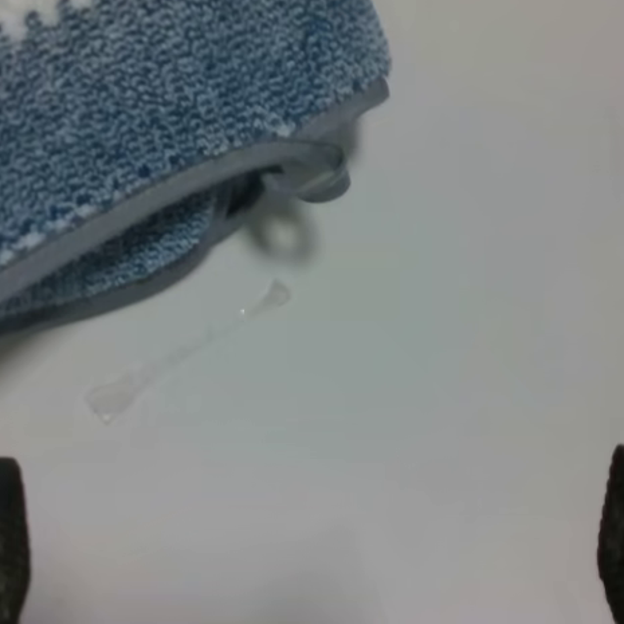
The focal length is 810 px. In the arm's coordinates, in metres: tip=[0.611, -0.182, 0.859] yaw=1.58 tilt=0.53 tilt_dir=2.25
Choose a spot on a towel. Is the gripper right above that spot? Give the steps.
Towel: pixel (65, 137)
Spot straight below the gripper: (120, 389)
Offset right in the picture ~ -0.018 m
Offset up in the picture ~ 0.065 m
Picture right, in the arm's axes = (cos(yaw), sin(yaw)) = (cos(1.58), sin(1.58)) = (-0.009, 1.000)
Picture up, in the arm's axes = (-sin(yaw), cos(yaw)) = (-1.000, -0.009)
Move = offset right * picture right + offset up * picture up = -0.018 * (-0.009, 1.000) + 0.065 * (-1.000, -0.009) = (-0.065, -0.019) m
Target = tip + move = (0.611, -0.182) + (-0.065, -0.019) = (0.546, -0.201) m
Distance to move = sqrt((-0.065)**2 + (-0.019)**2) = 0.068 m
Lined up (within 0.02 m)? 0.068 >= 0.02, so no
